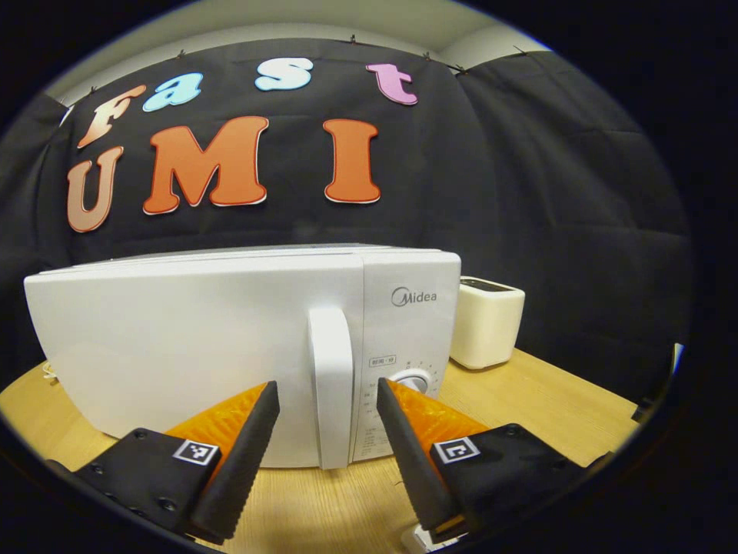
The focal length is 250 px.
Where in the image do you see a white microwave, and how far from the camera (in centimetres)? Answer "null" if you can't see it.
184,347, 11.4 cm
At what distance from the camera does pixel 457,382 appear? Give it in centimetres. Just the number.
37.7
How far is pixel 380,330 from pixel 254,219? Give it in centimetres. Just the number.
54.8
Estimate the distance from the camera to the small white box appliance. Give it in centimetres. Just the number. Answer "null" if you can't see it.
38.0
